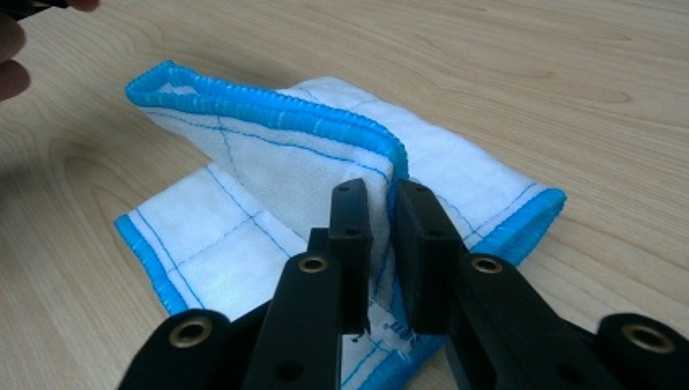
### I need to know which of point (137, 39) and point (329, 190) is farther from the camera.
point (137, 39)

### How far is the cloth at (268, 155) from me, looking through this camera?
roughly 11.4 cm

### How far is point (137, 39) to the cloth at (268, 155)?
roughly 28.4 cm

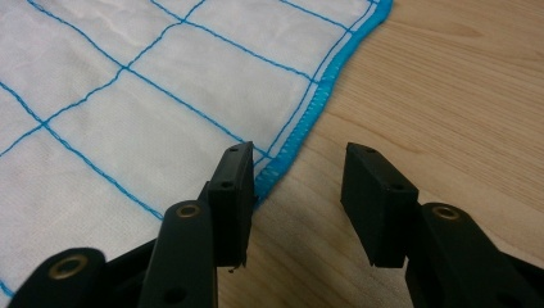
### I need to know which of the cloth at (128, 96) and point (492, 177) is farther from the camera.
the cloth at (128, 96)

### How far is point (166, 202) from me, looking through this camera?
roughly 11.1 cm

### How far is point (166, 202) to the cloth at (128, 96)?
roughly 6.1 cm

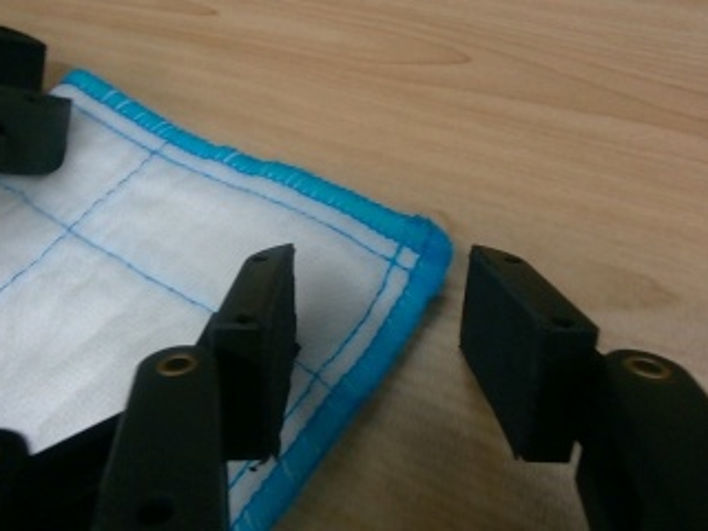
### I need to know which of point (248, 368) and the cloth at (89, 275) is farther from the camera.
the cloth at (89, 275)

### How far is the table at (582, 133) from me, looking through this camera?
roughly 13.6 cm

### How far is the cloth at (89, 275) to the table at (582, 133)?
roughly 13.5 cm

